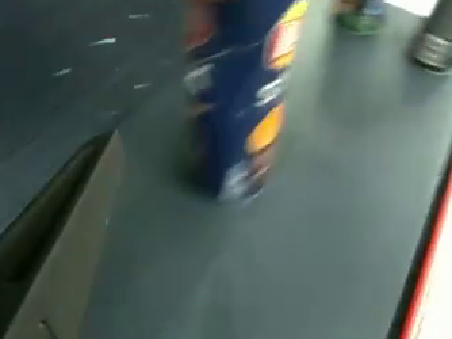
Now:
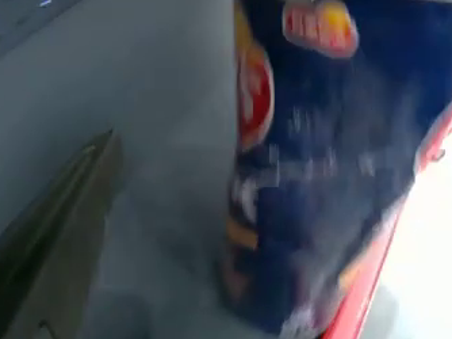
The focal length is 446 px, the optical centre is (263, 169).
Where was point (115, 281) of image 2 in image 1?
out of view
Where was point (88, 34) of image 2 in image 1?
[165, 125]
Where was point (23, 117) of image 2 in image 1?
[119, 205]
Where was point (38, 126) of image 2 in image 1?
[133, 214]
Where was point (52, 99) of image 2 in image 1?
[141, 188]
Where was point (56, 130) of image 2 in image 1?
[148, 218]
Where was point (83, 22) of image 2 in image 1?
[159, 112]
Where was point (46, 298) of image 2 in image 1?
on the gripper
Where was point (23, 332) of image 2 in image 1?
on the gripper
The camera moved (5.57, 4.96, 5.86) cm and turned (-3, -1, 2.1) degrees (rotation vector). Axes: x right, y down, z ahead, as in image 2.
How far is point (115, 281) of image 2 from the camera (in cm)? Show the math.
Same point in image 1: out of view, so can't triangulate
Depth ~ 23.9 cm
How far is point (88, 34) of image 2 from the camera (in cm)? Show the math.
Same point in image 1: (165, 125)
Lens distortion: small
Without the rotation = (165, 125) rotated by (3, 1, -2.1) degrees = (171, 105)
Disparity in x = 171 - 88 = 83 px
Pixels from centre = 171 - 263 = -92 px
Depth = (focal length * move right - pixels from centre * move ahead) / disparity = (446 * 5.57 - (-92) * 5.86) / 83 = (2484.22 - (-539.12)) / 83 = 3023.34 / 83 = 36.4 cm
